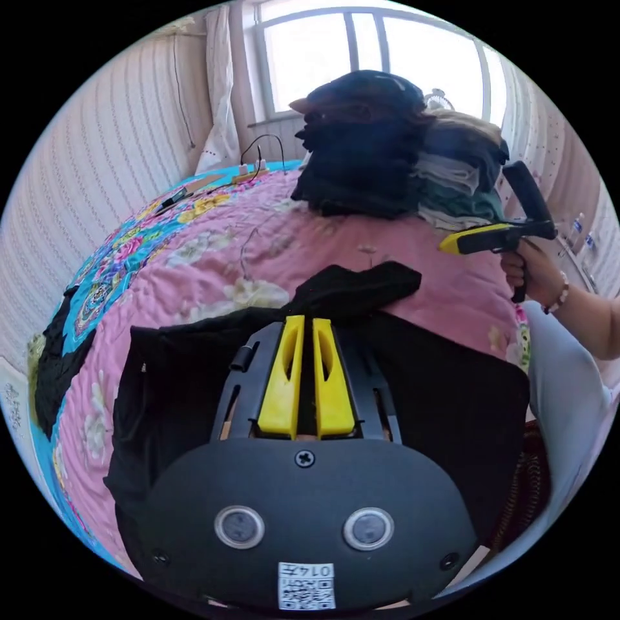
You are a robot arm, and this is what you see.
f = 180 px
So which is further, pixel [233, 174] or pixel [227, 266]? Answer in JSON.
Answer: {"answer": "pixel [233, 174]"}
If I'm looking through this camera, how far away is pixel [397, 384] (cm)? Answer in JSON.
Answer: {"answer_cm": 20}
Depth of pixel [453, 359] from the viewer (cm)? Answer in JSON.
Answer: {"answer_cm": 20}
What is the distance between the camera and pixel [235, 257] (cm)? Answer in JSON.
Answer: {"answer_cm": 35}
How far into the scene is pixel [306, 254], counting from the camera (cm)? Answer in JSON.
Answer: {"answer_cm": 36}
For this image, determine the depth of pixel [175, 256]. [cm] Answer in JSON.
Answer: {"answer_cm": 39}
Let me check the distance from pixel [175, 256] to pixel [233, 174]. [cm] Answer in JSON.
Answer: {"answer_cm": 101}
